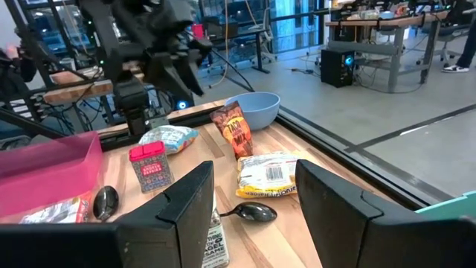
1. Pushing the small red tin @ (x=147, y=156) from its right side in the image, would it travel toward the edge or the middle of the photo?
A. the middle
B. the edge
B
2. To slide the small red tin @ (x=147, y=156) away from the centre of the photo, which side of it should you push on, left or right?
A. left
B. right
B
